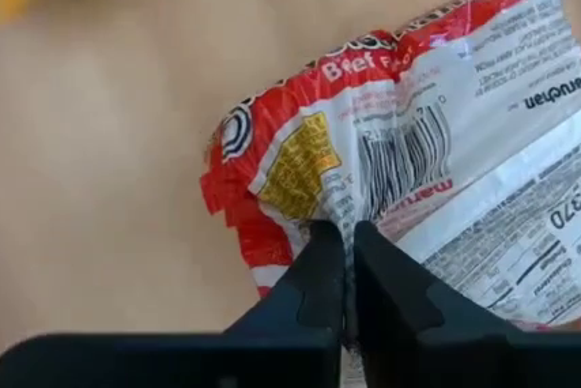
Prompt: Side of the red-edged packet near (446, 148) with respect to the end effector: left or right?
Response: right

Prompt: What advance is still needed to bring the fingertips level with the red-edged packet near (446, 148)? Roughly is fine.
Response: 0.02 meters

